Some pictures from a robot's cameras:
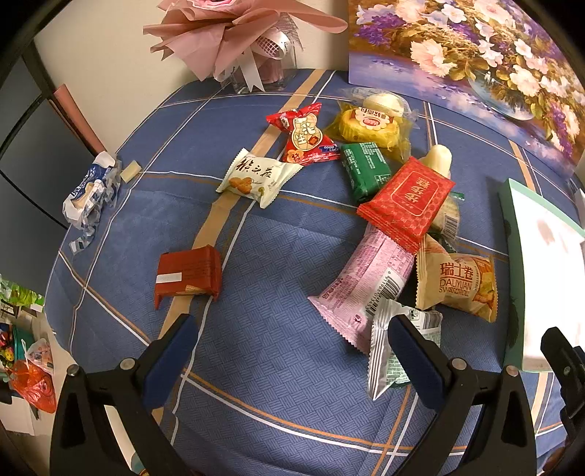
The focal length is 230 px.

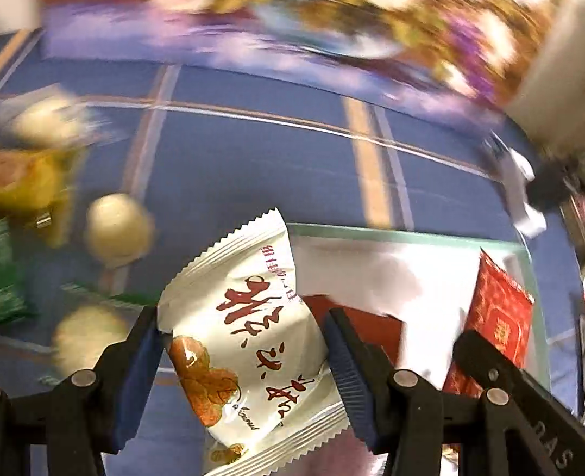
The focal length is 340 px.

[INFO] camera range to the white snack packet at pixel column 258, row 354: 9.7 cm
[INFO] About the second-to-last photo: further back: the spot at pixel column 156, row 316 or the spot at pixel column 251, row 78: The spot at pixel column 251, row 78
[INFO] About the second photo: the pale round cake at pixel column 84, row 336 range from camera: 15.9 cm
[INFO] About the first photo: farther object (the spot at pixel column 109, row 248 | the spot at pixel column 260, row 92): The spot at pixel column 260, row 92
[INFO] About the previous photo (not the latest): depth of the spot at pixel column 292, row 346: 17.3 cm
